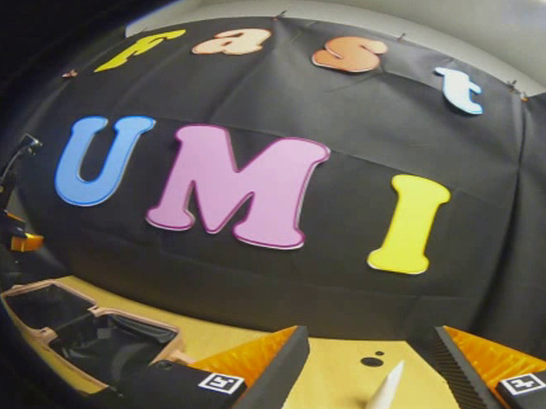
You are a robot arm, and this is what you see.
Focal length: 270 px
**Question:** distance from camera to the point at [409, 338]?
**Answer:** By my estimate, the point at [409, 338] is 57.9 cm from the camera.

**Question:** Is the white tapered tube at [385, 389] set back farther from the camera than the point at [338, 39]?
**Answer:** Nope.

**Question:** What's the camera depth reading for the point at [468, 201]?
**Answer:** Along the camera's viewing axis, the point at [468, 201] is 57.4 cm out.

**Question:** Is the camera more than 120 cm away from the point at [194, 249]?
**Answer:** Nope.

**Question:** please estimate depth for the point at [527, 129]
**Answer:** The distance between the lens and the point at [527, 129] is 59.6 cm.

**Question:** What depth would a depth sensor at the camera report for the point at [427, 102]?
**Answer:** Relative to the camera, the point at [427, 102] sits at a depth of 60.9 cm.

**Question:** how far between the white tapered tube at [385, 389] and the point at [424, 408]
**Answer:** The white tapered tube at [385, 389] and the point at [424, 408] are 16.4 cm apart.

